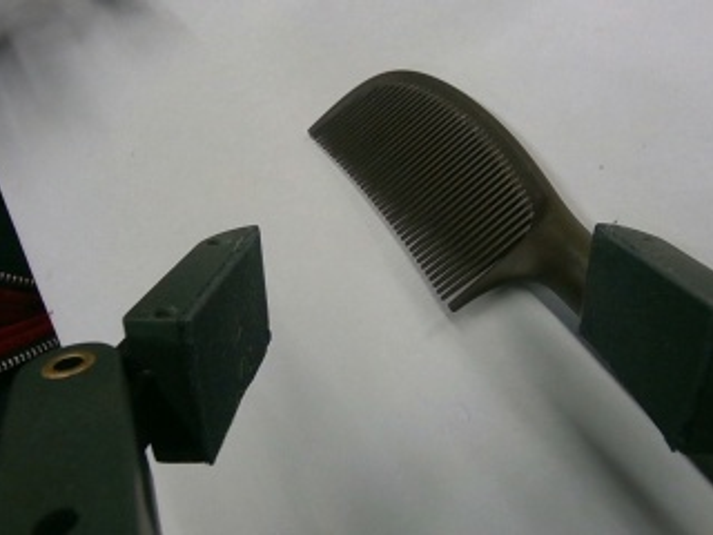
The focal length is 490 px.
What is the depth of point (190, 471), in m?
0.156
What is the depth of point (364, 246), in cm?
17.1
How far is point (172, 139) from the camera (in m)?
0.229
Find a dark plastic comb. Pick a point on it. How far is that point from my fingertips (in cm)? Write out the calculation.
Where the fingertips would meet: at (429, 295), depth ≈ 11.2 cm
Dark plastic comb: at (446, 172), depth ≈ 16.6 cm
Forward = object depth - fingertip depth = 16.6 - 11.2 = 5.4 cm
Right of the fingertips ≈ 1.0 cm
Down from the fingertips ≈ -3.9 cm
Straight-line distance = √(forward² + right² + down²) = √(5.4² + 1.0² + (-3.9)²) = 6.7 cm
